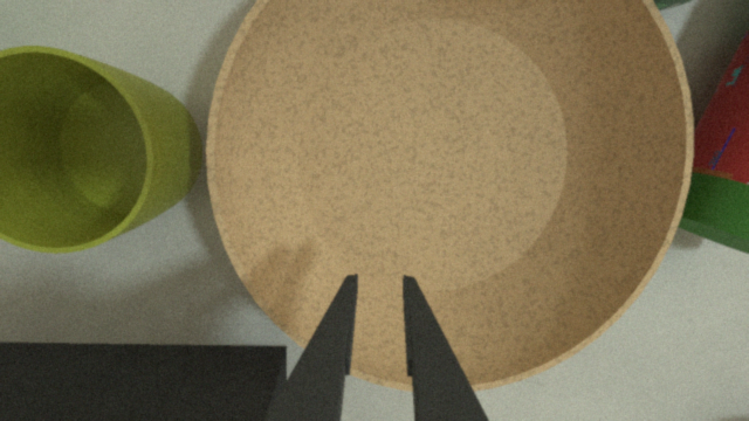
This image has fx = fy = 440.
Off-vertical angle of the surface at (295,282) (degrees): 31°
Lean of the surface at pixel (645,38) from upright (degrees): 16°
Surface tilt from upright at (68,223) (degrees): 2°
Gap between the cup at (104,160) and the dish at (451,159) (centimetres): 1.0 cm
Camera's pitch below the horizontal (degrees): 80°
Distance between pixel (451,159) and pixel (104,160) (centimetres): 11.9 cm
